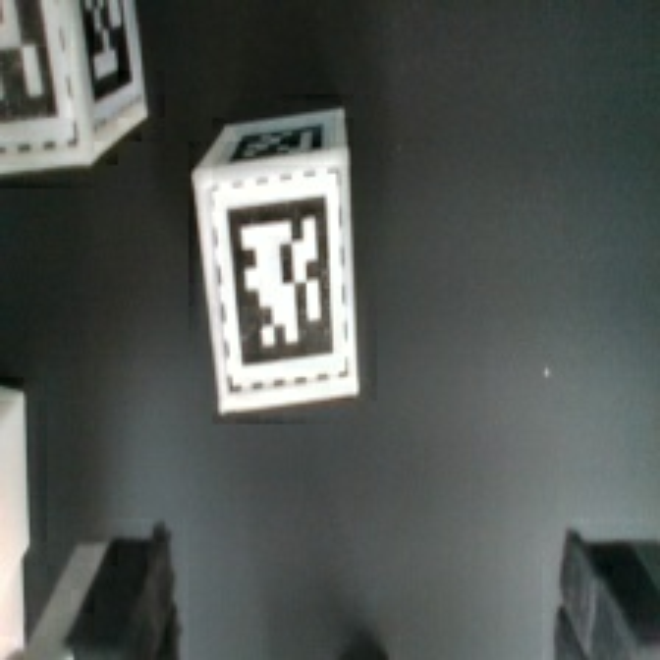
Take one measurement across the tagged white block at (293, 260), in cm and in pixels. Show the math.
Actual size ≈ 3.0 cm
Opposite edges: (206, 269), (352, 254)
Apparent size = √((352 − 206)² + (269 − 254)²) = 147 px
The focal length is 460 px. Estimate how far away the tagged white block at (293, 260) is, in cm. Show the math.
Distance = focal length × actual size ÷ apparent size = 460 × 3.0 ÷ 147 = 9.4 cm
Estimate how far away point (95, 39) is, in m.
0.10
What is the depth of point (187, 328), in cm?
13.1
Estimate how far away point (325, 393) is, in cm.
10.2
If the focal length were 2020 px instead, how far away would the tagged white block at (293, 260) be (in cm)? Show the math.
Distance = focal length × actual size ÷ apparent size = 2020 × 3.0 ÷ 147 = 41.2 cm
